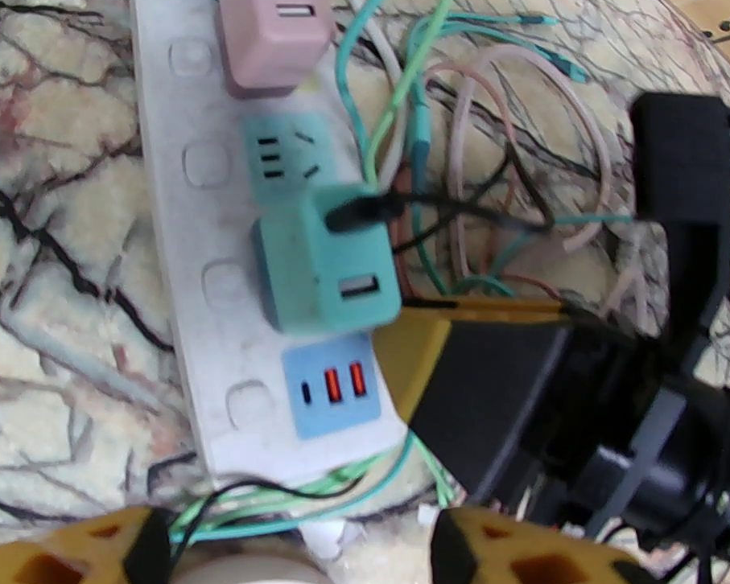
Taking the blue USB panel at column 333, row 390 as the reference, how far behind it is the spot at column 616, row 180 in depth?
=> ~128 millimeters.
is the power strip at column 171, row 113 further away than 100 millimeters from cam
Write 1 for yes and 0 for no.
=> 1
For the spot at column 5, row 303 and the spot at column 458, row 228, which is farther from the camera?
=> The spot at column 458, row 228.
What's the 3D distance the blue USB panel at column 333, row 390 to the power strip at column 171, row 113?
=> ~113 millimeters.
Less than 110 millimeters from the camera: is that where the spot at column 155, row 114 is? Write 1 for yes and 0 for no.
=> 0
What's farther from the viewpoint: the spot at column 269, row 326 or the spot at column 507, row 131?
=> The spot at column 507, row 131.
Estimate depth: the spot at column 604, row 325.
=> ~146 millimeters.
